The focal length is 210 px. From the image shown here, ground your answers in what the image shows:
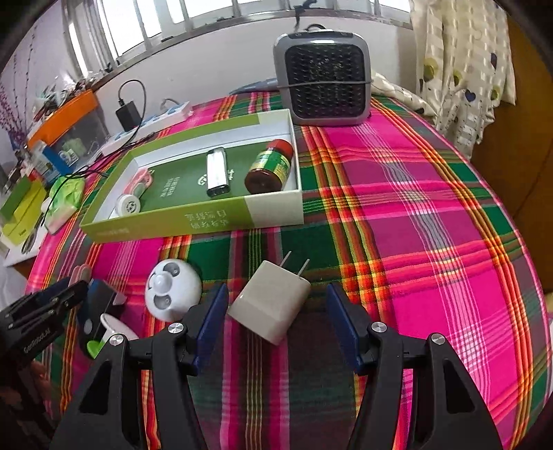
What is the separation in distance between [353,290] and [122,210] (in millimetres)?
221

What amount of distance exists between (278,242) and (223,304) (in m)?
0.06

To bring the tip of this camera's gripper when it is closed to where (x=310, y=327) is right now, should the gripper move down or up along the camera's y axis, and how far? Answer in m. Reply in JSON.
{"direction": "down", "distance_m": 0.019}

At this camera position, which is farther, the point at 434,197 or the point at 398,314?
the point at 434,197

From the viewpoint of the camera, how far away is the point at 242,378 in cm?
10.0

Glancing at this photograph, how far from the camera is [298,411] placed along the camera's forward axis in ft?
0.28

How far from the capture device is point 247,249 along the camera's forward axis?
15.3 centimetres

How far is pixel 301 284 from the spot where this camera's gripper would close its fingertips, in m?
0.02

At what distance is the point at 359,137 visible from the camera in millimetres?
228

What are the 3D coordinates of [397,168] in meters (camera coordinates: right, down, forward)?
(0.125, -0.065, 0.184)

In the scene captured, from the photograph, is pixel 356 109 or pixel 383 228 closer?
pixel 383 228

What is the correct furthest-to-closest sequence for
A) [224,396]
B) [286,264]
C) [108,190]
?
[108,190], [286,264], [224,396]

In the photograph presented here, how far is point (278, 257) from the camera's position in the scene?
0.14 metres

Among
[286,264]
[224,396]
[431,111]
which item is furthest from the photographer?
[431,111]

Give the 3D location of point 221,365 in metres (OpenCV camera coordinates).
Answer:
(-0.032, 0.079, 0.106)

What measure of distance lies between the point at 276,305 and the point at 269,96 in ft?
1.37

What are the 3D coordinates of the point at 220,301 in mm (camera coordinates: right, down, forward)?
(-28, 36, 103)

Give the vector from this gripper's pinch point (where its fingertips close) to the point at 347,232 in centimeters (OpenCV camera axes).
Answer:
(5.1, -3.6, 1.9)

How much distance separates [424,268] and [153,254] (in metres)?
0.22

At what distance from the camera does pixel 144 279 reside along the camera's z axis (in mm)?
150

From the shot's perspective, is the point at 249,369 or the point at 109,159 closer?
the point at 249,369

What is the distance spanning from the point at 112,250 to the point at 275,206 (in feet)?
0.59

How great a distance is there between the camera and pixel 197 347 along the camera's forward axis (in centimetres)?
6.9

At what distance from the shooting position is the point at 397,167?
0.19 metres

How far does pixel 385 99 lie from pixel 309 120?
0.23m

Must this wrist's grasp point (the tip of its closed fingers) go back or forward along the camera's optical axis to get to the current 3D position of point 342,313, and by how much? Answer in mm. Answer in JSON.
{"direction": "back", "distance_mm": 42}

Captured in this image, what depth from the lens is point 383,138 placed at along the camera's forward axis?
0.22 metres
